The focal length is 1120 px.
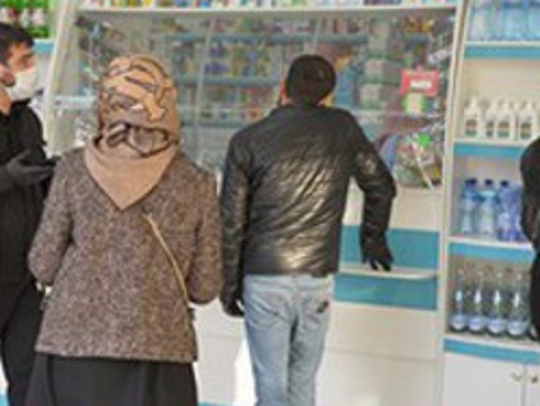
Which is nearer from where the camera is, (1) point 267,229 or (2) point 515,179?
(1) point 267,229

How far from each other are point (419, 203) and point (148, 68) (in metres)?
2.38

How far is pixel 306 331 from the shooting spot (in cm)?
416

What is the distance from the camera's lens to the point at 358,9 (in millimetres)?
5108

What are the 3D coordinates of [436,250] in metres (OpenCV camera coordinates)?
(0.71, 0.20, 4.81)

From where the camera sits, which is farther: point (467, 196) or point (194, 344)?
point (467, 196)

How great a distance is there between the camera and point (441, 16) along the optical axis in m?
5.13

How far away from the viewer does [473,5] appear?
476 centimetres

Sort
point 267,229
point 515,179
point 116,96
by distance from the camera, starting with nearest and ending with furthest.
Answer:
point 116,96 < point 267,229 < point 515,179

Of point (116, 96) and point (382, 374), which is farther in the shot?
point (382, 374)

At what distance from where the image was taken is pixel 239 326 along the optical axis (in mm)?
5105

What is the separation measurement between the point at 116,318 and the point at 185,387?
274 mm

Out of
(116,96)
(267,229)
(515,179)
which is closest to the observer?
(116,96)

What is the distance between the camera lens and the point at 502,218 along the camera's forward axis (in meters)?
4.62

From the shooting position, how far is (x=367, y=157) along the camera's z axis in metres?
4.25

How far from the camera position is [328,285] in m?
4.19

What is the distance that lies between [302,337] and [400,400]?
92 centimetres

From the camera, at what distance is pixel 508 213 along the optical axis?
181 inches

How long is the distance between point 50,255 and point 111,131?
34 centimetres

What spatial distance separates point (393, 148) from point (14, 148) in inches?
69.4

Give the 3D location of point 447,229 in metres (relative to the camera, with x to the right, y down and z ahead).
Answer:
(0.73, 0.11, 4.65)

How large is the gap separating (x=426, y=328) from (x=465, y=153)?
777 millimetres

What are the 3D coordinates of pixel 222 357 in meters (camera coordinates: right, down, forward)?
(-0.22, 0.71, 5.15)
